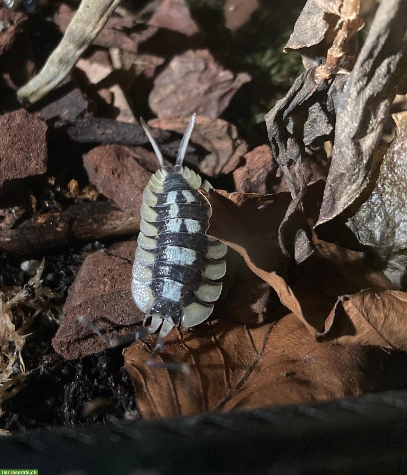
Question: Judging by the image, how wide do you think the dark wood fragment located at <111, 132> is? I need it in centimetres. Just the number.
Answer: 0.3

